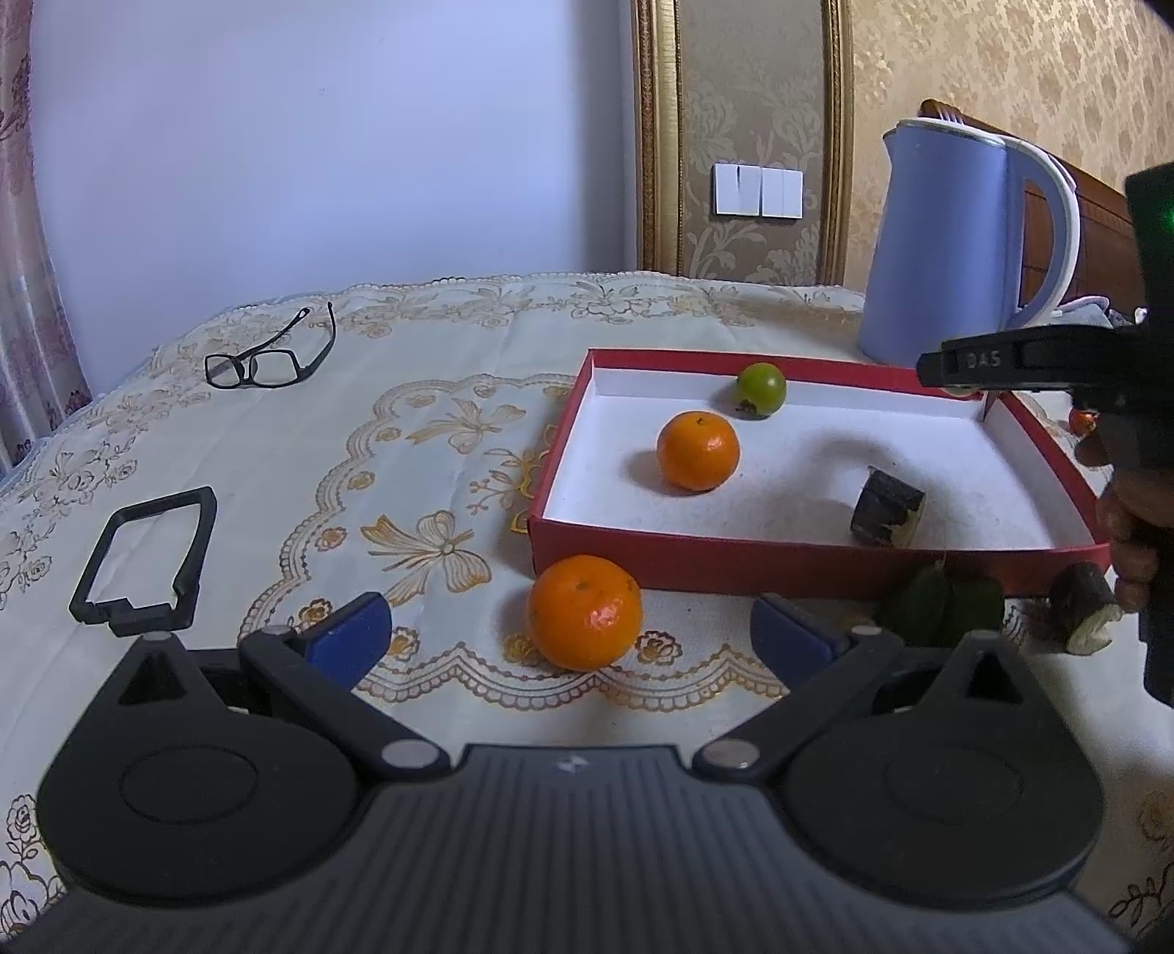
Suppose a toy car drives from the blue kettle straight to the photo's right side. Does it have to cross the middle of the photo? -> No.
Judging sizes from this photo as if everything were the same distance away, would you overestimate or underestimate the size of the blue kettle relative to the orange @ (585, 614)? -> Underestimate.
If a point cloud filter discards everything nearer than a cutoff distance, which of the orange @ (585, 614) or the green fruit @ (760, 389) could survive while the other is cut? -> The green fruit.
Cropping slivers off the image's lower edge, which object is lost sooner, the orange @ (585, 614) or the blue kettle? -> The orange.
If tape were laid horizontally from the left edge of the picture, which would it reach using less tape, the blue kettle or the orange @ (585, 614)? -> The orange.
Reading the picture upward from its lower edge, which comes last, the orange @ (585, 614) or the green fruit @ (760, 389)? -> The green fruit.
